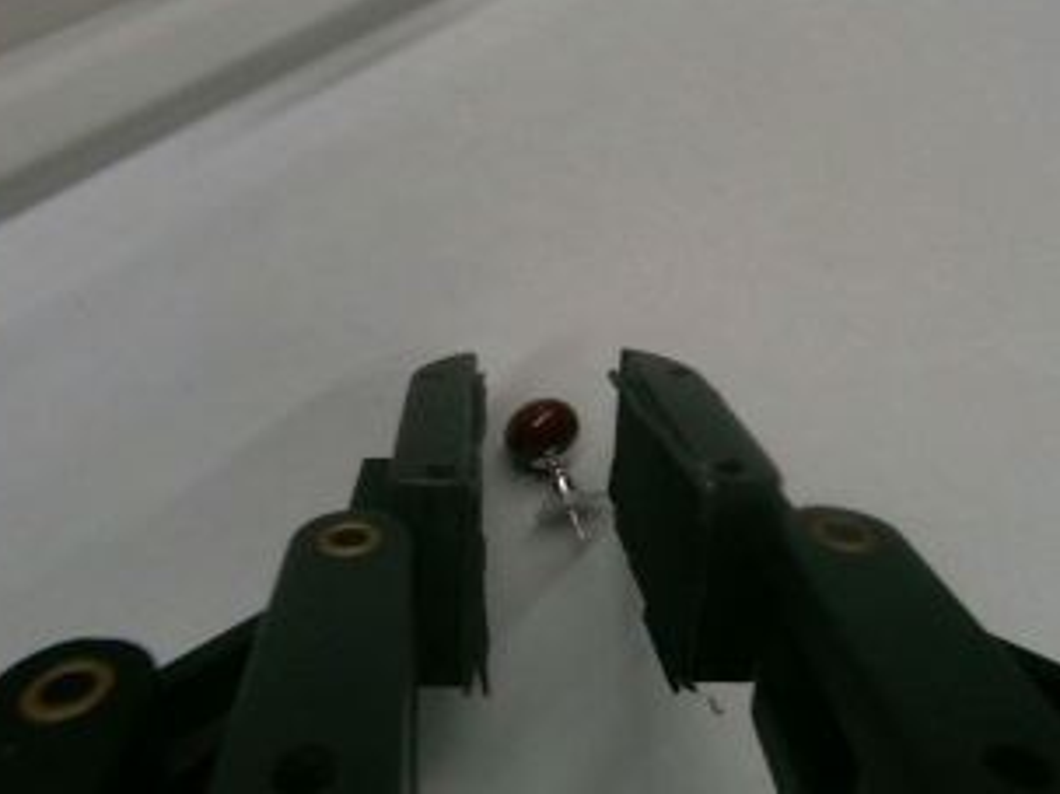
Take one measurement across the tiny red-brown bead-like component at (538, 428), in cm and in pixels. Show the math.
Actual span ~ 1.2 cm
Endpoints: (505, 442), (577, 414)
Span in pixels = sqrt((577 - 505)**2 + (442 - 414)**2) = 77 px
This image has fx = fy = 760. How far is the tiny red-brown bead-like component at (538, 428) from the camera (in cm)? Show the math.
Distance = focal length * actual span / span in pixels = 760 * 1.2 / 77 = 11.8 cm
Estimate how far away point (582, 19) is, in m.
0.17
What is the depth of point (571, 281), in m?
0.14
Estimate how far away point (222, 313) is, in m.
0.12
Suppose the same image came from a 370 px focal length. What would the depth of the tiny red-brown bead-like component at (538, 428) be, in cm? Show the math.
Distance = focal length * actual span / span in pixels = 370 * 1.2 / 77 = 5.8 cm
